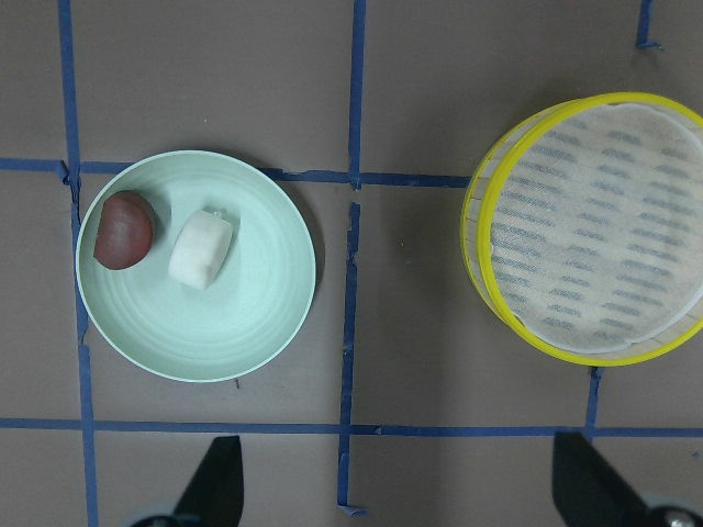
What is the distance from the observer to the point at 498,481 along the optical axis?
509mm

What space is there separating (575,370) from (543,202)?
0.174m

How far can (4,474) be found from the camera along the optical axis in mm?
484

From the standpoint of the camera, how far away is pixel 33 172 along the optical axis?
0.438 meters

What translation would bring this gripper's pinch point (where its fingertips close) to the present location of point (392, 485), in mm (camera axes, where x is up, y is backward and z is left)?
(-161, -344, -25)

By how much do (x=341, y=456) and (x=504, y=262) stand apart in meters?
0.243

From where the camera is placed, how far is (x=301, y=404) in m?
0.486

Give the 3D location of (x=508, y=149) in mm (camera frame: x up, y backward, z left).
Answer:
(92, -403, -122)

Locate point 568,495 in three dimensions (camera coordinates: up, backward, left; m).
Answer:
(-0.062, -0.137, -0.058)

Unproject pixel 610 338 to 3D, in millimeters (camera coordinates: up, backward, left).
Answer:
(-65, -451, -226)

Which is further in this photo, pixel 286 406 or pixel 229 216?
pixel 286 406

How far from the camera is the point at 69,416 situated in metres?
0.477

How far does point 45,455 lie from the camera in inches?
19.00

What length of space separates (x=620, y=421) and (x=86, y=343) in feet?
1.694

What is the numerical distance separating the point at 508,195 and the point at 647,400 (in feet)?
0.851

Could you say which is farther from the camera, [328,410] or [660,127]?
[328,410]

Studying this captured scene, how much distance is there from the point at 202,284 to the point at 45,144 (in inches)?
7.16

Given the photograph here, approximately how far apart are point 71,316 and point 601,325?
0.475 metres

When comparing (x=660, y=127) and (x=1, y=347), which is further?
(x=1, y=347)

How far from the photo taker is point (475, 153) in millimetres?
451

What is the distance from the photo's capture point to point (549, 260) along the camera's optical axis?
1.448 ft

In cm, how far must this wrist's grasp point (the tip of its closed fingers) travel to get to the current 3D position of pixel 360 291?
31.1

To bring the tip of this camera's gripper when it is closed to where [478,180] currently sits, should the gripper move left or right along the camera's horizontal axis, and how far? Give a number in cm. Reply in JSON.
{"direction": "right", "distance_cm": 9.2}

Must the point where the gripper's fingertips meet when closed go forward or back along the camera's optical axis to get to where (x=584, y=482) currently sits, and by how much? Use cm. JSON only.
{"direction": "back", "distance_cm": 3.4}

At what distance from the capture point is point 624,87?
1.465ft
